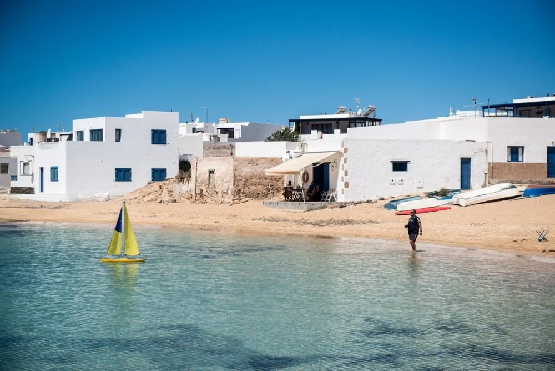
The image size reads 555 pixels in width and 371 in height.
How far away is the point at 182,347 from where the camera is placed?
42.7 feet

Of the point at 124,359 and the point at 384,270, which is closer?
the point at 124,359

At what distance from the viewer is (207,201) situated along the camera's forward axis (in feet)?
137

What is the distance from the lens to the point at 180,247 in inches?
1077

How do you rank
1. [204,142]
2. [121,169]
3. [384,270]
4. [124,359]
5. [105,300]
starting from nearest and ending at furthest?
[124,359] → [105,300] → [384,270] → [121,169] → [204,142]

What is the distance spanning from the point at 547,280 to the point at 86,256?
16569 mm

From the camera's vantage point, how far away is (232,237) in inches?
1208

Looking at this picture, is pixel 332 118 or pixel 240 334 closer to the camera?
pixel 240 334

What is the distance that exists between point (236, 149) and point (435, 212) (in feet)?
62.7

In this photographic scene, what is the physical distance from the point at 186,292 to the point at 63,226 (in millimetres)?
20703

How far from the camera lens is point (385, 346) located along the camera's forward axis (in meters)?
13.2

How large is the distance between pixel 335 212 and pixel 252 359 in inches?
870

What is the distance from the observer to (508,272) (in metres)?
20.7

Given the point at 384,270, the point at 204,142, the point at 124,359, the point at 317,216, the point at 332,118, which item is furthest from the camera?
the point at 332,118

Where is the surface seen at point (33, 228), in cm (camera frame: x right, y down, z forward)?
(-1339, 236, 3566)

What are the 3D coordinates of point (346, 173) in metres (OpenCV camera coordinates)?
(3.73, -0.65, 35.38)

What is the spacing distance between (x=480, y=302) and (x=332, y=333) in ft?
16.1

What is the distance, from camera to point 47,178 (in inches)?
1951

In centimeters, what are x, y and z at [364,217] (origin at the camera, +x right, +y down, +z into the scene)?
(437, 162, 3244)

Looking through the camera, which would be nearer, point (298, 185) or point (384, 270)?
point (384, 270)

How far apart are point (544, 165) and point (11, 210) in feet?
113

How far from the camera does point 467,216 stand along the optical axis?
3025 centimetres

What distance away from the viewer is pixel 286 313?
1589cm
